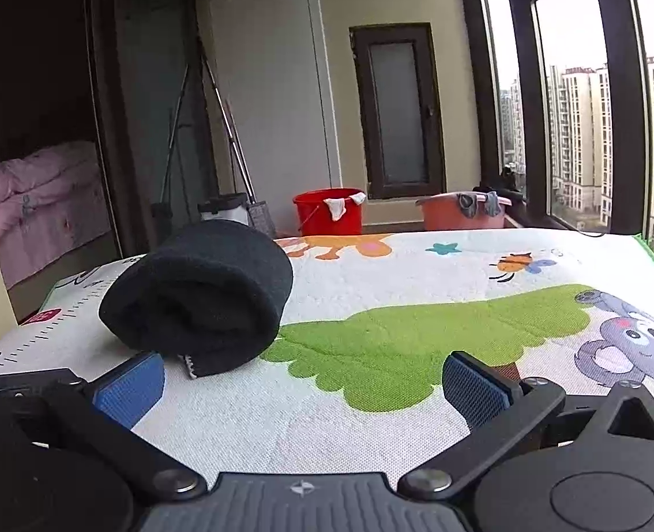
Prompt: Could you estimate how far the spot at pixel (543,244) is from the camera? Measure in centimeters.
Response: 48.1 cm.

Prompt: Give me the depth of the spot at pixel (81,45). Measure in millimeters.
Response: 1299 mm.

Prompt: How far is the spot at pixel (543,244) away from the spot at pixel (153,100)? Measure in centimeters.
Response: 216.3 cm.

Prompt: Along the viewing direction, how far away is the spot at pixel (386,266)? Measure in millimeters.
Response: 482 mm.

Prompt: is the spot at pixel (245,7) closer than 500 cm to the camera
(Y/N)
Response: Y.

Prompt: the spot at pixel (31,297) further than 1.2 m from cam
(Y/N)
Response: Y.

